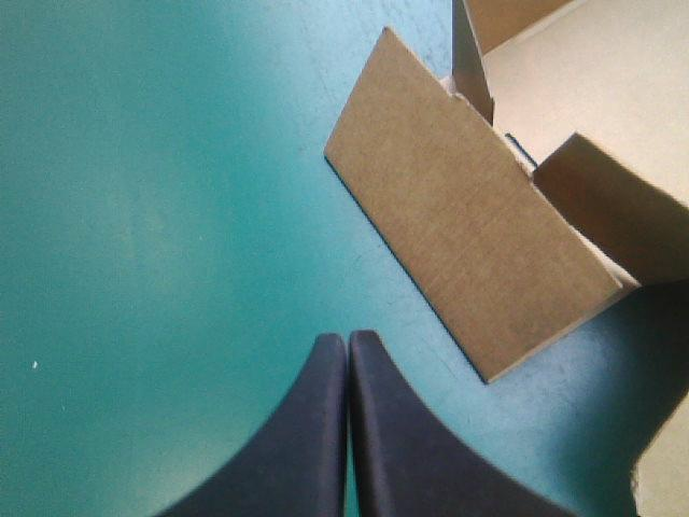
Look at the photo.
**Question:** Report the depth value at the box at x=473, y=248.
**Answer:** about 27.2 cm

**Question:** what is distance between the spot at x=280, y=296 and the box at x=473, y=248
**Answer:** about 12.1 cm

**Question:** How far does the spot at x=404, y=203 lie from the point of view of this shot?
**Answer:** about 30.5 cm

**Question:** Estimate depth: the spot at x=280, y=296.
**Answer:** about 32.5 cm

